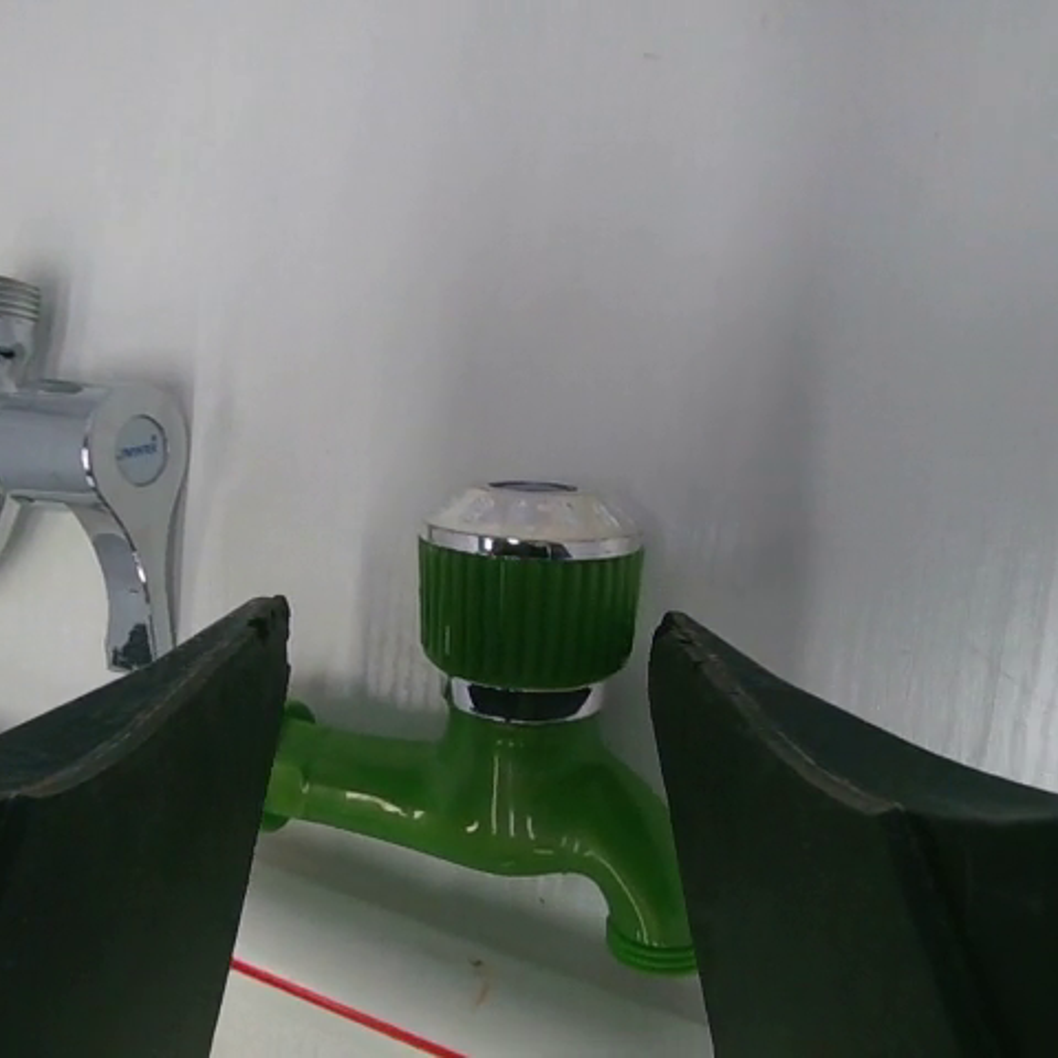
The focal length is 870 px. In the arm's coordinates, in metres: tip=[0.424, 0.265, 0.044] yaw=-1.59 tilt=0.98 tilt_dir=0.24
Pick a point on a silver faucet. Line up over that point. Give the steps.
Silver faucet: pixel (95, 450)
Going straight down, the gripper lands at: (463, 631)
Gap right in the image ≈ -0.080 m
Gap up in the image ≈ 0.034 m
Image right, in the arm's axes = (cos(yaw), sin(yaw)) = (cos(-1.59), sin(-1.59)) = (-0.019, -1.000)
Image up, in the arm's axes = (-sin(yaw), cos(yaw)) = (1.000, -0.019)
Move = gap right * image right + gap up * image up = -0.080 * (-0.019, -1.000) + 0.034 * (1.000, -0.019) = (0.036, 0.079) m
Goal = tip + move = (0.424, 0.265) + (0.036, 0.079) = (0.460, 0.344) m
Length of the move = sqrt(0.036^2 + 0.079^2) = 0.087 m
Already lined up (within 0.02 m)? 0.087 >= 0.02, so no
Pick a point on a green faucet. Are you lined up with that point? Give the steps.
Green faucet: pixel (532, 567)
Going straight down, the gripper lands at: (463, 631)
Gap right in the image ≈ 0.013 m
Gap up in the image ≈ 0.011 m
Image right, in the arm's axes = (cos(yaw), sin(yaw)) = (cos(-1.59), sin(-1.59)) = (-0.019, -1.000)
Image up, in the arm's axes = (-sin(yaw), cos(yaw)) = (1.000, -0.019)
Move = gap right * image right + gap up * image up = 0.013 * (-0.019, -1.000) + 0.011 * (1.000, -0.019) = (0.011, -0.013) m
Goal = tip + move = (0.424, 0.265) + (0.011, -0.013) = (0.435, 0.252) m
Length of the move = sqrt(0.011^2 + (-0.013)^2) = 0.017 m
Lined up (within 0.02 m)? 0.017 < 0.02, so yes
